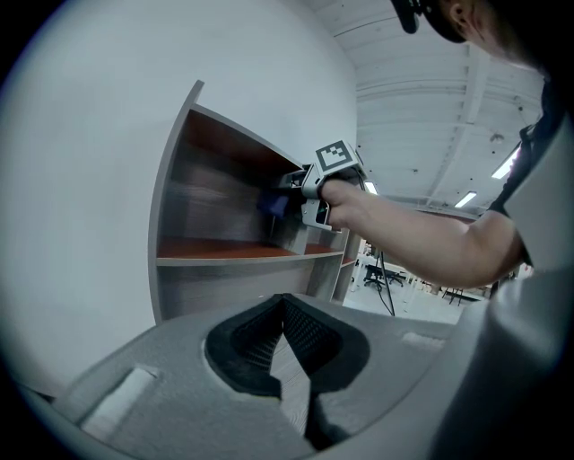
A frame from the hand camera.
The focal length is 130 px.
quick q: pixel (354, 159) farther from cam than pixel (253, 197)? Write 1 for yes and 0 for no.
0

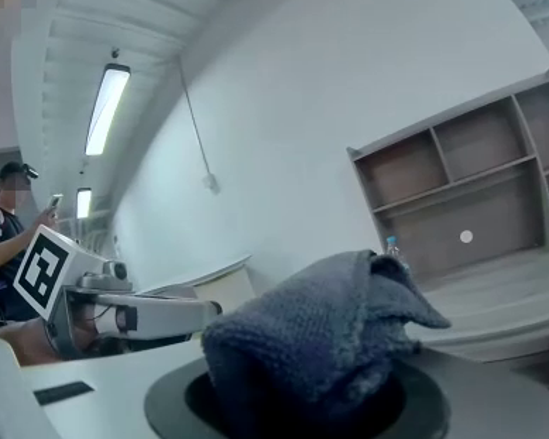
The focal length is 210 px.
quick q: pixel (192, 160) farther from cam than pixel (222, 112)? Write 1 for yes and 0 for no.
1

